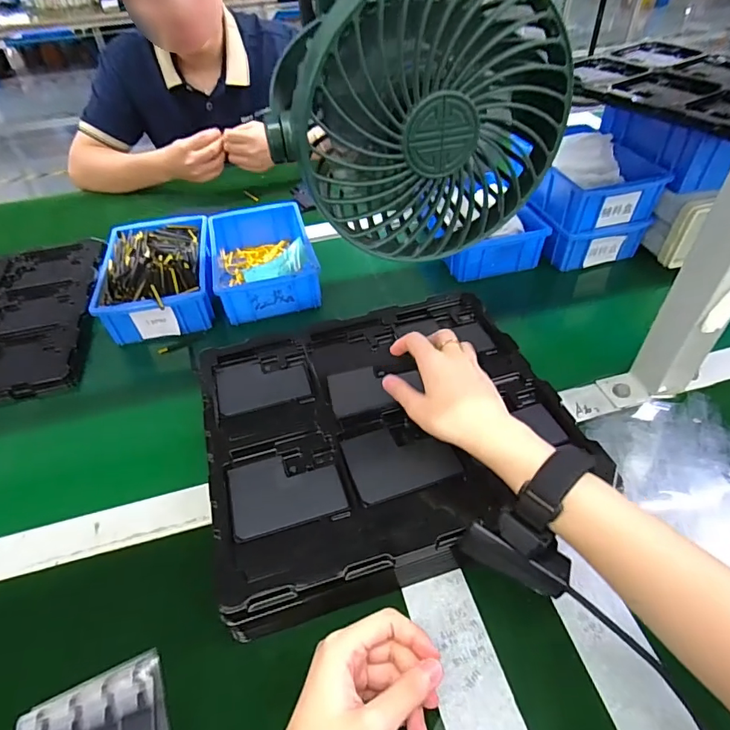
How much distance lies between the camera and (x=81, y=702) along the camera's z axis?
1.085 ft

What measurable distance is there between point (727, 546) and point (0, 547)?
2.036 ft

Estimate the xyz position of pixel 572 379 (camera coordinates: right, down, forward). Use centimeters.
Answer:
(32.9, 2.3, 75.0)

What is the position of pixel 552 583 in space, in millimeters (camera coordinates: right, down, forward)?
(122, 142, 308)

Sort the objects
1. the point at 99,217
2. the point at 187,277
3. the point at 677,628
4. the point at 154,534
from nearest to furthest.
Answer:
the point at 677,628 < the point at 154,534 < the point at 187,277 < the point at 99,217

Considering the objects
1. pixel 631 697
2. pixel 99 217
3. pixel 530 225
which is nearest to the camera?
pixel 631 697

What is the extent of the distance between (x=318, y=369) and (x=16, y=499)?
59.2 centimetres

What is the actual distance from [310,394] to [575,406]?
0.28m

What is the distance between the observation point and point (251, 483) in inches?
15.65

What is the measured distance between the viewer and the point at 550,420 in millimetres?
431

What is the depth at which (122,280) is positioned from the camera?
1.934 ft

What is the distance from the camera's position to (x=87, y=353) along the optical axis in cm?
60.3

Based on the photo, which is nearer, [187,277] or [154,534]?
[154,534]

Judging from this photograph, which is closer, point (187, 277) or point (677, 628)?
point (677, 628)

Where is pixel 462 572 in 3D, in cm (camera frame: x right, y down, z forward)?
(7.9, 16.9, 38.4)

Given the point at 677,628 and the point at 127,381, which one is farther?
the point at 127,381

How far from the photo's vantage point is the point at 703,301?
1.354 ft

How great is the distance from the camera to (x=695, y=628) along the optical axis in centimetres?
25.8

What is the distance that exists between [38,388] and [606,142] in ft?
2.64

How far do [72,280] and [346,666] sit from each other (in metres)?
0.67

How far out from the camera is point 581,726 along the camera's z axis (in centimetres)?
31.2

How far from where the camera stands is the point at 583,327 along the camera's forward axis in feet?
2.43

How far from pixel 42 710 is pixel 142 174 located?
35.82 inches
